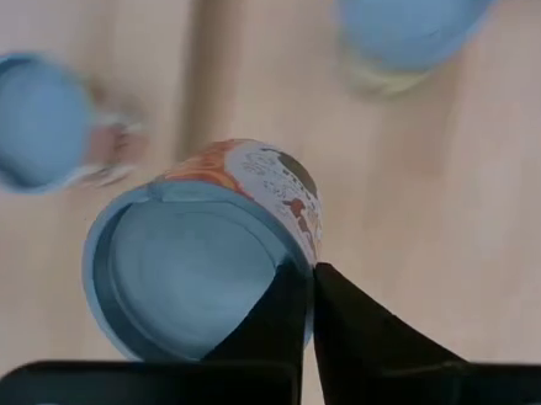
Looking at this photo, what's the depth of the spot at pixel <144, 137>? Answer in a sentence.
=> The depth of the spot at pixel <144, 137> is 0.226 metres.
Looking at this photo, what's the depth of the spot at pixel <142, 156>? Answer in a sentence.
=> The depth of the spot at pixel <142, 156> is 0.228 metres.
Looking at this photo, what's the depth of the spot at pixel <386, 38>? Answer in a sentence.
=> The depth of the spot at pixel <386, 38> is 0.179 metres.
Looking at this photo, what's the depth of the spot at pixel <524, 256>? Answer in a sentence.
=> The depth of the spot at pixel <524, 256> is 0.254 metres.
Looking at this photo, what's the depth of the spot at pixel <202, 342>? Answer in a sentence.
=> The depth of the spot at pixel <202, 342> is 0.125 metres.
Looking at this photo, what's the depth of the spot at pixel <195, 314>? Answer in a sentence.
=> The depth of the spot at pixel <195, 314> is 0.125 metres.
